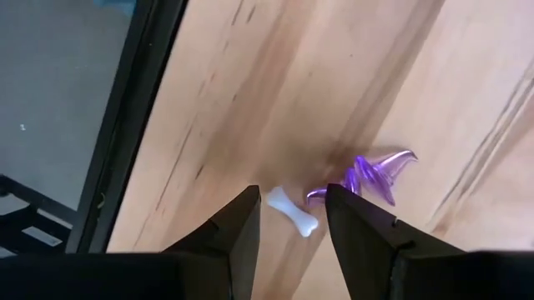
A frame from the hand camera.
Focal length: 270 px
the purple spiky trinket seen at (371, 176) relative to gripper = 30 millimetres right, 7 millimetres up and 4 millimetres forward.
